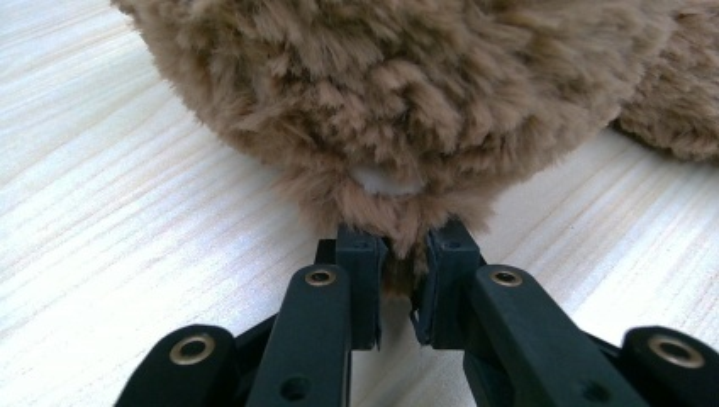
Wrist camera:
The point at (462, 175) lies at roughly 3.1in from the camera.
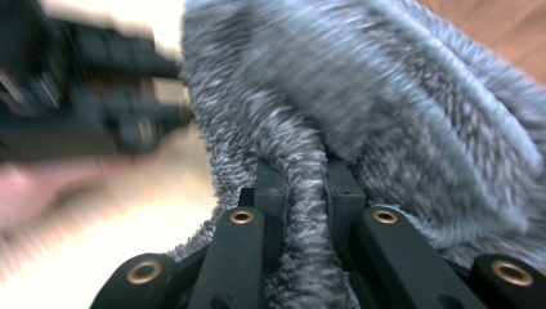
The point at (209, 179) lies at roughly 7.5in from the camera.
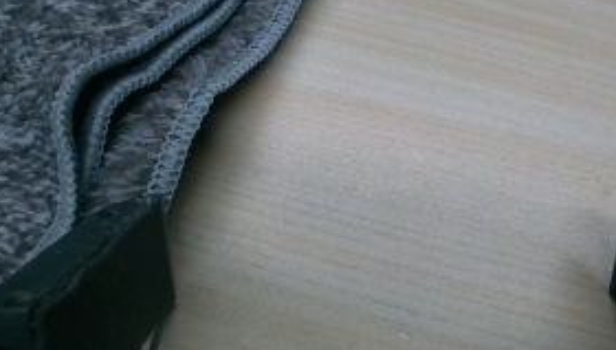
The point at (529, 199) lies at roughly 4.1in from the camera.
